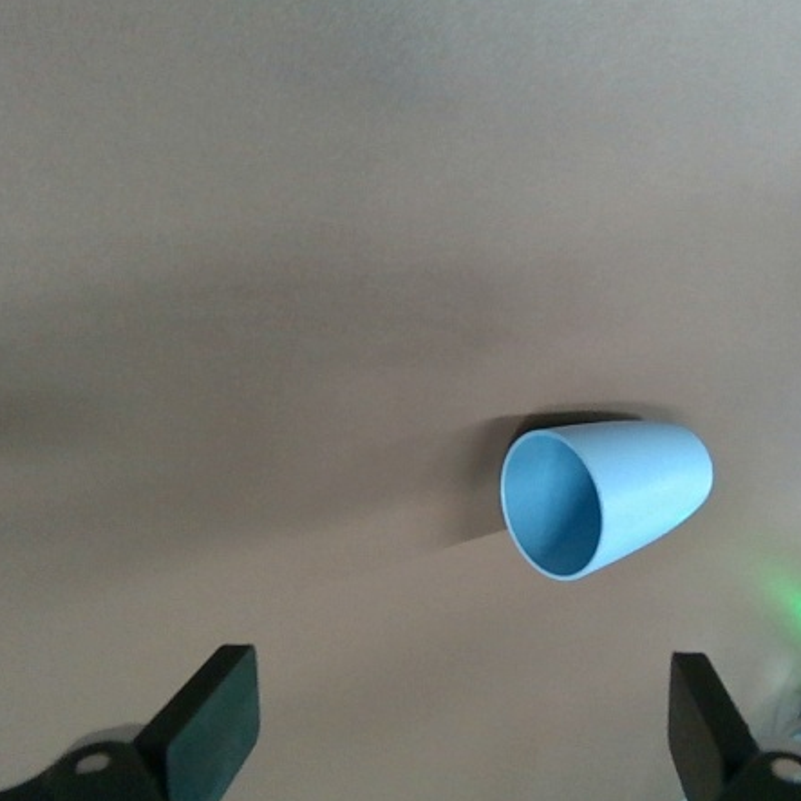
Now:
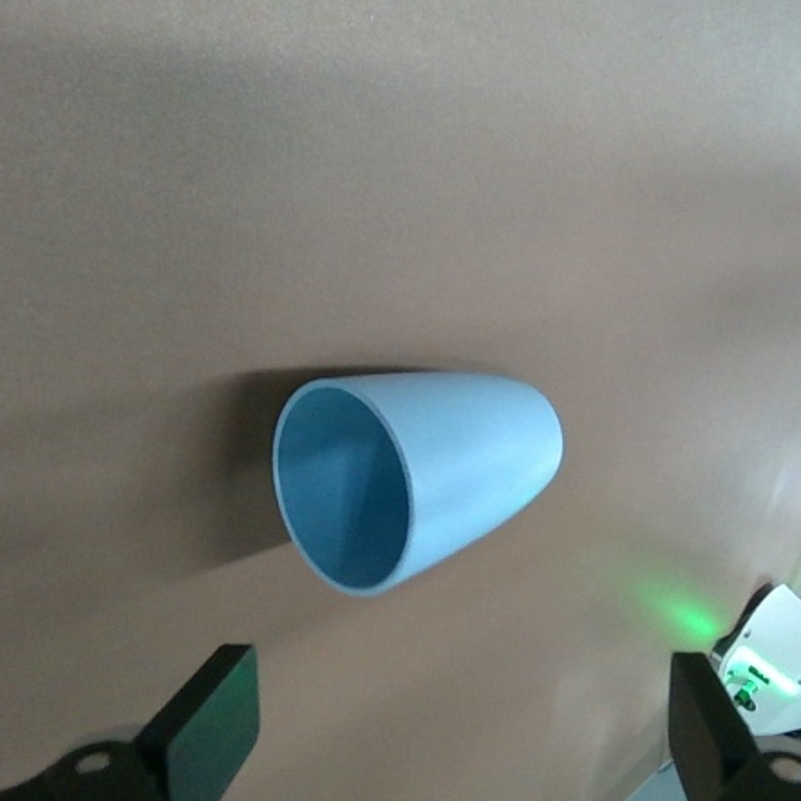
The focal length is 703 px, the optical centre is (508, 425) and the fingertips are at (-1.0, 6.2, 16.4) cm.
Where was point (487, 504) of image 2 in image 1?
[655, 521]
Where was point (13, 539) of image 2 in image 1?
[347, 520]
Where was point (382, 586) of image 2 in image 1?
[575, 575]
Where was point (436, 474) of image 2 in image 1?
[620, 500]
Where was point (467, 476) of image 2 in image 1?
[641, 501]
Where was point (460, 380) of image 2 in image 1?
[638, 429]
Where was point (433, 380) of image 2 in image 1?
[618, 428]
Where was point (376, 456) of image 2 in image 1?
[576, 483]
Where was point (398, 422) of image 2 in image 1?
[594, 462]
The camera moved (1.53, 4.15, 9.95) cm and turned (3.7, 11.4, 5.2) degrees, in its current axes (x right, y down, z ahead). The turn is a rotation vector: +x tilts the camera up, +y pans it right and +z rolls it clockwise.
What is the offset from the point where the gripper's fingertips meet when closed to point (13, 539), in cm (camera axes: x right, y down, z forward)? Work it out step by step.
Match in image 1: (347, 520)
Lens distortion: small
Without the rotation = (347, 520) rotated by (-3.7, -11.4, -5.2) degrees = (200, 597)
Disparity in x = 200 − 13 = 187 px
Pixels from centre = 200 − 508 = -308 px
Depth = (focal length × move right − pixels from centre × move ahead) ÷ disparity = (703 × 1.53 − (-308) × 9.95) ÷ 187 = (1075.59 − (-3064.6)) ÷ 187 = 4140.19 ÷ 187 = 22.1 cm
Right of the camera = (x − centre x) × depth ÷ focal length = (13 − 508) × 22.1 ÷ 703 = -15.6 cm
Down from the camera = (y − centre y) × depth ÷ focal length = (539 − 425) × 22.1 ÷ 703 = 3.6 cm
Offset = (right, down, depth) − fingertips = (-15.6, 3.6, 22.1) − (-1.0, 6.2, 16.4) = (-14.6, -2.6, 5.7) cm
Would closing now pinch that exact spot? no
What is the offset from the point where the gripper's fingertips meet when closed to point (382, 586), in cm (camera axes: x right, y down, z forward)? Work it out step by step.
Match in image 1: (575, 575)
Lens distortion: small
Without the rotation = (575, 575) rotated by (-3.7, -11.4, -5.2) degrees = (450, 623)
Disparity in x = 450 − 382 = 68 px
Pixels from centre = 450 − 508 = -58 px
Depth = (focal length × move right − pixels from centre × move ahead) ÷ disparity = (703 × 1.53 − (-58) × 9.95) ÷ 68 = (1075.59 − (-577.1)) ÷ 68 = 1652.69 ÷ 68 = 24.3 cm
Right of the camera = (x − centre x) × depth ÷ focal length = (382 − 508) × 24.3 ÷ 703 = -4.4 cm
Down from the camera = (y − centre y) × depth ÷ focal length = (586 − 425) × 24.3 ÷ 703 = 5.6 cm
Offset = (right, down, depth) − fingertips = (-4.4, 5.6, 24.3) − (-1.0, 6.2, 16.4) = (-3.4, -0.6, 7.9) cm
Would closing now pinch that exact spot? no
